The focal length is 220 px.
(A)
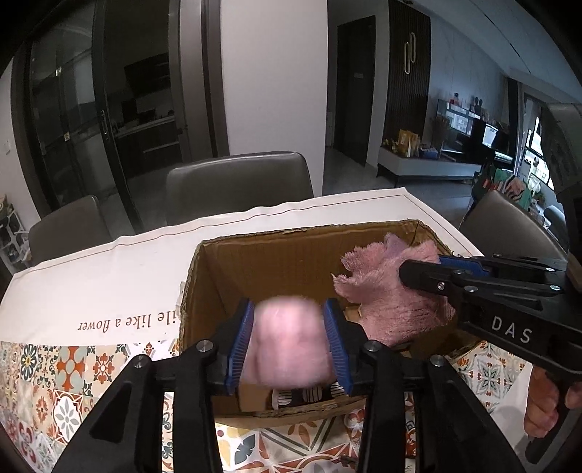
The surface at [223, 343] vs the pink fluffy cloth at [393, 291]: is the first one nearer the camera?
Yes.
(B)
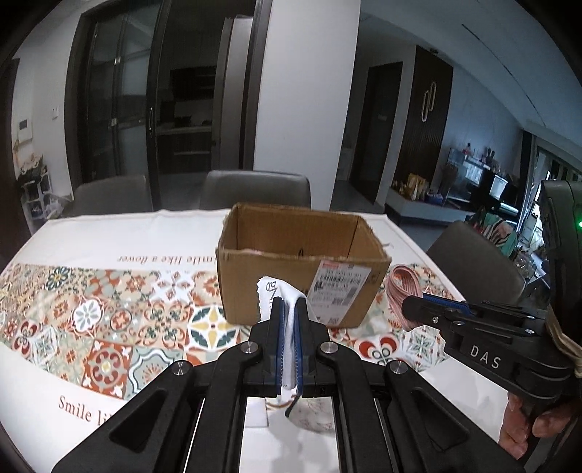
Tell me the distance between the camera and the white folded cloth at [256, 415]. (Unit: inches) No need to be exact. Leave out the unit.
9
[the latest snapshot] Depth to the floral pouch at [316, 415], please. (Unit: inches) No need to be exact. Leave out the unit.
9
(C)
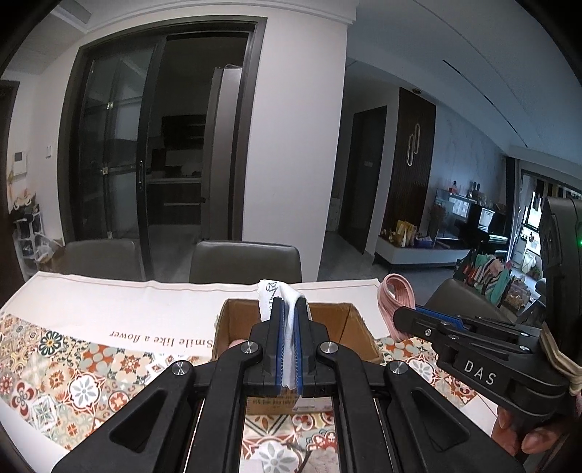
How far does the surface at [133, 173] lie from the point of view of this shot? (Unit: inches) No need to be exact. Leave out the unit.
49
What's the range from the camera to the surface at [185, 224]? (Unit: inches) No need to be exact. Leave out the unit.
123
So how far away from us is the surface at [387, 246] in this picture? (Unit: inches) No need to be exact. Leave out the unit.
95
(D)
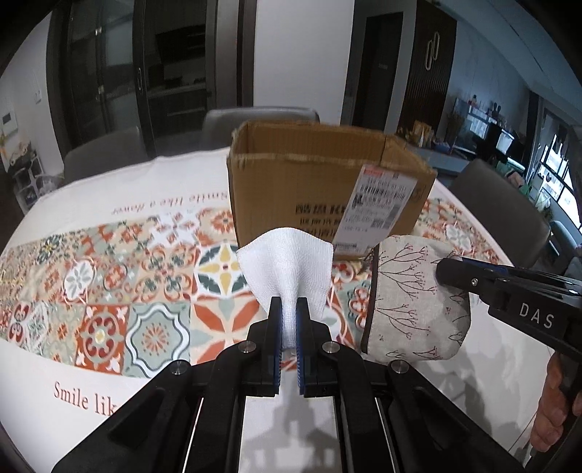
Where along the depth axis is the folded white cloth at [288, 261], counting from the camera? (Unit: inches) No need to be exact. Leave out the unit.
5
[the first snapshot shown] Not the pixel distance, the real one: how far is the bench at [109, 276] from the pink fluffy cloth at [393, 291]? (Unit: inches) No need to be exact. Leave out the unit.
19
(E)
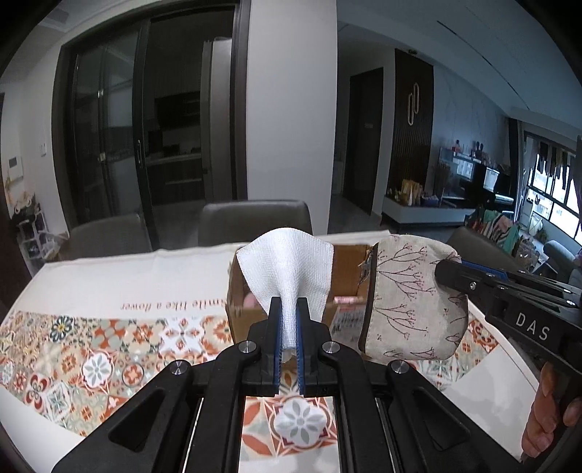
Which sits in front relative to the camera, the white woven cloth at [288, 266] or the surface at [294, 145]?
white woven cloth at [288, 266]
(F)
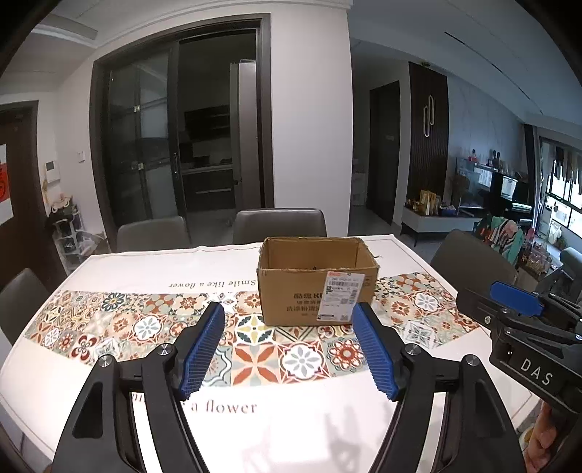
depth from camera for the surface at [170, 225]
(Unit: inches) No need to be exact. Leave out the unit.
33
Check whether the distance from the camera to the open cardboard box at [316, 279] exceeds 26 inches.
No.
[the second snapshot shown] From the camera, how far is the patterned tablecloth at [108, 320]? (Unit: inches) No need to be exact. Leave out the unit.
12
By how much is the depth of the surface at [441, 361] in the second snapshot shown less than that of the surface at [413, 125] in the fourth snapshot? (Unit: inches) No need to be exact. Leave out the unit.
70
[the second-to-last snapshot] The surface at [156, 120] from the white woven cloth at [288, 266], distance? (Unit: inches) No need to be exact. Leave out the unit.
148
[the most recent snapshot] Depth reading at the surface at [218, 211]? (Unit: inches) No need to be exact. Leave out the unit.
137
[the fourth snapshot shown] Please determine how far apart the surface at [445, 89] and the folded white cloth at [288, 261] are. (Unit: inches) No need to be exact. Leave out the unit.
124
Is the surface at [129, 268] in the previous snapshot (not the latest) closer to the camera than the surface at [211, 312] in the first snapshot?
No.
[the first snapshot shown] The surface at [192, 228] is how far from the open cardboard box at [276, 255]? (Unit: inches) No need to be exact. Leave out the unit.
13
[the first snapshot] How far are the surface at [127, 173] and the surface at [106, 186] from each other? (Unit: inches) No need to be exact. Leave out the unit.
74
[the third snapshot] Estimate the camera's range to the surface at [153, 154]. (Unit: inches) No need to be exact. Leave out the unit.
115
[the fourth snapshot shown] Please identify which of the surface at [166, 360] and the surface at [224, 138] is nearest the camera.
surface at [166, 360]
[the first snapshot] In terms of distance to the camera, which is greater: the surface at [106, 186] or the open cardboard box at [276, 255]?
surface at [106, 186]
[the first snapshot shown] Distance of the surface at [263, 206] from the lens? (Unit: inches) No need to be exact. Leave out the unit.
21
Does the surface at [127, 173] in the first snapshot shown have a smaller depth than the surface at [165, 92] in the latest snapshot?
No.
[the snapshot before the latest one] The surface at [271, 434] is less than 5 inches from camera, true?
No.
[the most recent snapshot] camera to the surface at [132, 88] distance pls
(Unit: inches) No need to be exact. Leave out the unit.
44
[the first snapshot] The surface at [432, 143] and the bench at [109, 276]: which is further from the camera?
surface at [432, 143]
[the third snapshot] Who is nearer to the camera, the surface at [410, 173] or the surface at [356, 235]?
surface at [410, 173]
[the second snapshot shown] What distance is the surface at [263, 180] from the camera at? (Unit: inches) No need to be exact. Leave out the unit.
28
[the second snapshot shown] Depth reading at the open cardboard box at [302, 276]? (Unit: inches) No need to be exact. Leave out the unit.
11
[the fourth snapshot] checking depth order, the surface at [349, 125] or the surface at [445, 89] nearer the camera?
surface at [445, 89]
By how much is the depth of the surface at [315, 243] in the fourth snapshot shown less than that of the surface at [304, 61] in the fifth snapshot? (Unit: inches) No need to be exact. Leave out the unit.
35
